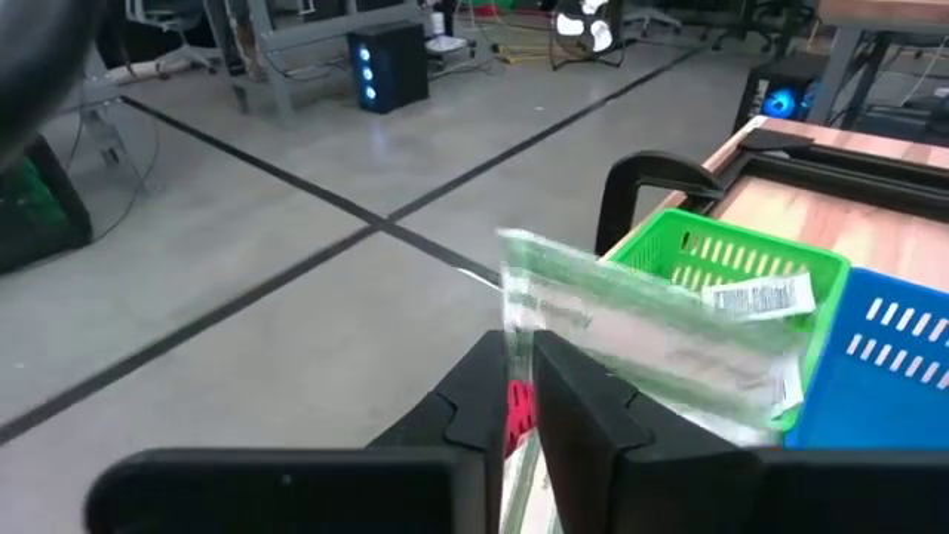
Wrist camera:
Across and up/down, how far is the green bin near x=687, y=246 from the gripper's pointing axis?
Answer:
right by 5.3 in, then down by 1.6 in
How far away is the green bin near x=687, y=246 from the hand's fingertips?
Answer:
10.3 in
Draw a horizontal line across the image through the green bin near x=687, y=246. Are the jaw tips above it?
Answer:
no
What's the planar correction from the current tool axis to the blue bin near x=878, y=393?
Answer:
right by 8.5 in, then down by 4.0 in
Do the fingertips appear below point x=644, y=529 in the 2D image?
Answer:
no
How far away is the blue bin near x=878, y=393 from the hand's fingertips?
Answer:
10.7 in
